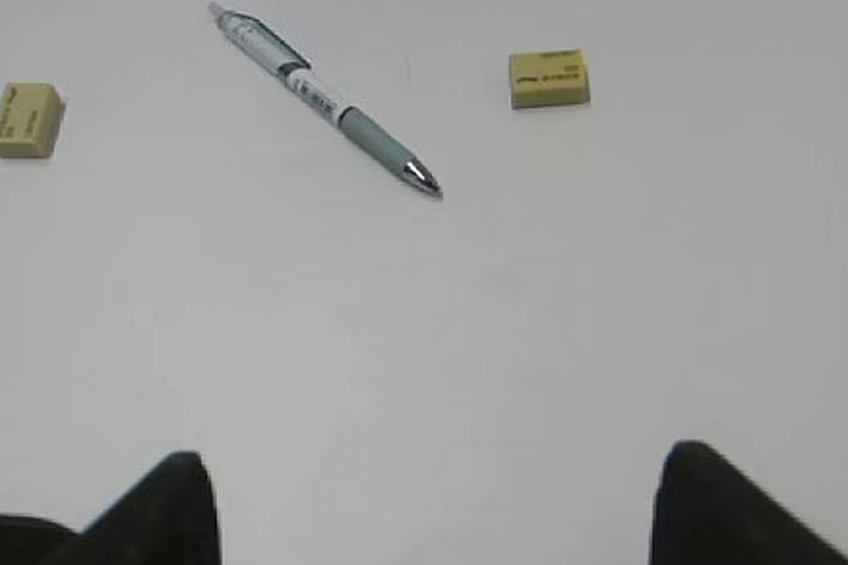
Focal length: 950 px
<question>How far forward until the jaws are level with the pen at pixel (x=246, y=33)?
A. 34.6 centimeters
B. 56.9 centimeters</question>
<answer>A. 34.6 centimeters</answer>
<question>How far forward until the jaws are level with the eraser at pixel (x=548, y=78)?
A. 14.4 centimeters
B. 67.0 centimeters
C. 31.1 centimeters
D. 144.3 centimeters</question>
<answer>C. 31.1 centimeters</answer>
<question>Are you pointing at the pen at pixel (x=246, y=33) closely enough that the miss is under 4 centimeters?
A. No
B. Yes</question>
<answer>A. No</answer>
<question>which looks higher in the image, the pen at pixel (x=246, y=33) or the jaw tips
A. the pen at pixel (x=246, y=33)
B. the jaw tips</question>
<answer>A. the pen at pixel (x=246, y=33)</answer>
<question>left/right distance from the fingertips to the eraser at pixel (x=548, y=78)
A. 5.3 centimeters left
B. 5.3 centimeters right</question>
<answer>B. 5.3 centimeters right</answer>
